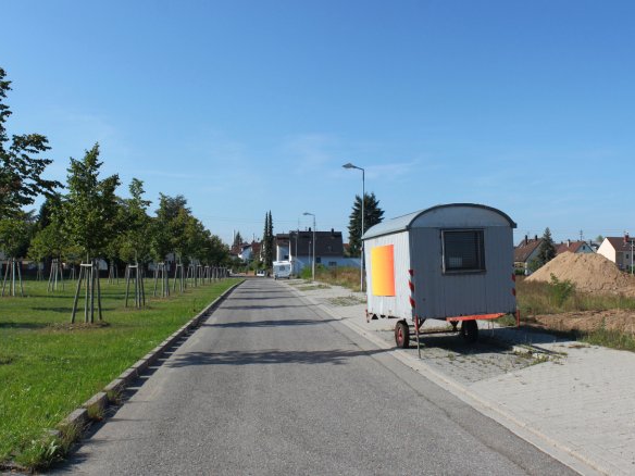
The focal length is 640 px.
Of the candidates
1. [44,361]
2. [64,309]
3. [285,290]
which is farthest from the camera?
[285,290]

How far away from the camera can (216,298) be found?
35.0 meters

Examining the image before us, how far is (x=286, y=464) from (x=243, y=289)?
157 ft

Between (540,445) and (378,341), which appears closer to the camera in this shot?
(540,445)

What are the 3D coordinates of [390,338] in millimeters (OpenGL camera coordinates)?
(1809, -2471, -15677)

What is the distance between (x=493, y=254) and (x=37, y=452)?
31.2 feet

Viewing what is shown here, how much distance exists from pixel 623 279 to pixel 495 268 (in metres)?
24.8

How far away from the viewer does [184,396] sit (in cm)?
888

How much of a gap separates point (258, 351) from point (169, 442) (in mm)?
7074

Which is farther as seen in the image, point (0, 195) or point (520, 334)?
point (520, 334)

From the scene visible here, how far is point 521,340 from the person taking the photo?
13.1 m

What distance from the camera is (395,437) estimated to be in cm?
641

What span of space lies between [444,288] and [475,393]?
451 centimetres

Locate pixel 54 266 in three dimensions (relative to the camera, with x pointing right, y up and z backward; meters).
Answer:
(-18.32, -2.04, -47.64)

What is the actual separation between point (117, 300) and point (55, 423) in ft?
85.0

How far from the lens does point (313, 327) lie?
19.1 m

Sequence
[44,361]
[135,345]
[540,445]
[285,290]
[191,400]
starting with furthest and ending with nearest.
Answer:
[285,290] → [135,345] → [44,361] → [191,400] → [540,445]

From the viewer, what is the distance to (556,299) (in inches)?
856

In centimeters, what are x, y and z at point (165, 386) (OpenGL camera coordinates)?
(-219, -217, -969)

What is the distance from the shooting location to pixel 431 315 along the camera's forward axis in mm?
12661

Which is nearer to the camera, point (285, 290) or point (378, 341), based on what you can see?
point (378, 341)

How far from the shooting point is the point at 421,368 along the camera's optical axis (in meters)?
10.9

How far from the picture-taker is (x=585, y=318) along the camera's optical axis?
58.2 ft
